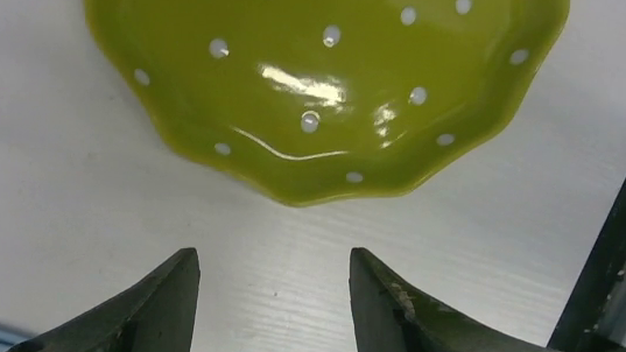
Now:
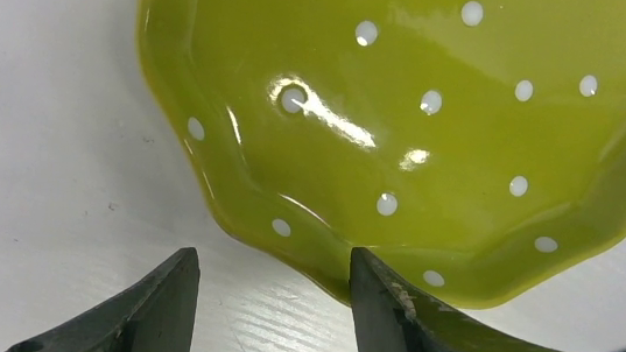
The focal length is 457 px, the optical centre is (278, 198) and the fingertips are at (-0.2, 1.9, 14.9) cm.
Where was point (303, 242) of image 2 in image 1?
[241, 162]
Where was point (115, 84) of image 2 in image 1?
[80, 58]
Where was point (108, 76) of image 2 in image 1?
[73, 52]
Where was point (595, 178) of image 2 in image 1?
[480, 84]
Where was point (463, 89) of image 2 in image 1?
[357, 21]
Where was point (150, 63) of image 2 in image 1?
[99, 32]
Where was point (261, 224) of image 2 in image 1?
[206, 148]
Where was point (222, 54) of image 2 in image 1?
[155, 21]
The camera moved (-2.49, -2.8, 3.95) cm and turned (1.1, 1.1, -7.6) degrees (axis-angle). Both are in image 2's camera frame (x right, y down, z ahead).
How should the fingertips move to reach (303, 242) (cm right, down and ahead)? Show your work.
Same point in image 1: (241, 162)
Lens distortion: small
Corrected for the turn = (241, 162) rotated by (-1.1, -1.1, 7.6) degrees = (237, 166)
Parallax in y = 166 - 242 = -76 px
Pixels from centre = 166 - 198 = -32 px
Depth = (focal length · move down - pixels from centre · move ahead) / parallax = (457 · (-2.8) - (-32) · 3.95) / (-76) = (-1279.6 - (-126.4)) / (-76) = -1153.2 / (-76) = 15.2 cm
Right of the camera = (x - centre x) · depth / focal length = (303 - 278) · 15.2 / 457 = 0.8 cm
Down from the camera = (y - centre y) · depth / focal length = (242 - 198) · 15.2 / 457 = 1.5 cm
From the fingertips = (right, down, depth) - fingertips = (0.8, 1.5, 15.2) - (-0.2, 1.9, 14.9) = (1.0, -0.4, 0.3) cm
Between the fingers? yes
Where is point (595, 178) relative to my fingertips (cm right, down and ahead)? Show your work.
Same point in image 1: (480, 84)
Lens distortion: small
Corrected for the turn = (480, 84) rotated by (-1.1, -1.1, 7.6) degrees = (481, 121)
Parallax in x = 481 - 595 = -114 px
Pixels from centre = 481 - 278 = 203 px
Depth = (focal length · move right - pixels from centre · move ahead) / parallax = (457 · (-2.49) - 203 · 3.95) / (-114) = (-1137.93 - 801.85) / (-114) = -1939.78 / (-114) = 17.0 cm
Right of the camera ≈ 12.0 cm
Down from the camera ≈ -0.7 cm
From the fingertips = (right, down, depth) - fingertips = (12.0, -0.7, 17.0) - (-0.2, 1.9, 14.9) = (12.2, -2.6, 2.1) cm
Between the fingers? no
